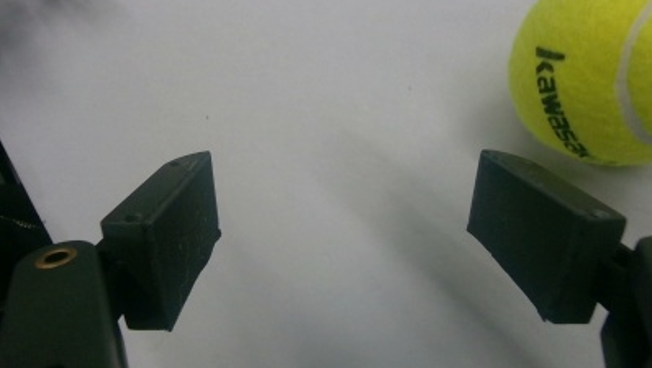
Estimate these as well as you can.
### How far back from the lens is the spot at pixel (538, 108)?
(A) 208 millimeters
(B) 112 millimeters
B

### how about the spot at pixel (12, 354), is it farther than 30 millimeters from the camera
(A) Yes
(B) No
A

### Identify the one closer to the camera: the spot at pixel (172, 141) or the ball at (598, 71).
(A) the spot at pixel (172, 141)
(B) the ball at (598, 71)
B

